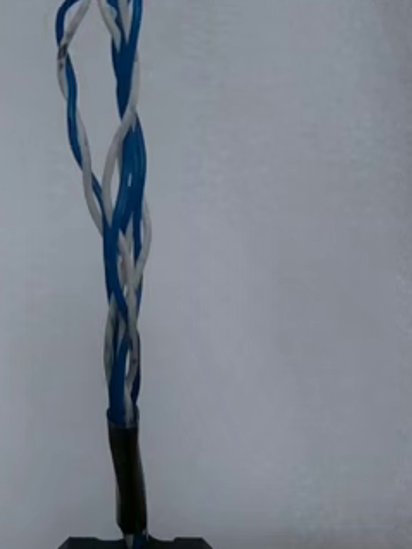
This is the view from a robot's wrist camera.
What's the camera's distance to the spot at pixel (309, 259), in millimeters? 183 millimeters
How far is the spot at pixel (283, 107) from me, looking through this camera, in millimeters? 175 millimeters
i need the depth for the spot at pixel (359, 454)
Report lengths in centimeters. 19.4 centimeters
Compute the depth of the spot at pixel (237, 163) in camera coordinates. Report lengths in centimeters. 17.8 centimeters
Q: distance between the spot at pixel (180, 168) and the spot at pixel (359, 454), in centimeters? 9.2 centimeters
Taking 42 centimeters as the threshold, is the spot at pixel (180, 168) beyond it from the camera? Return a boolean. false
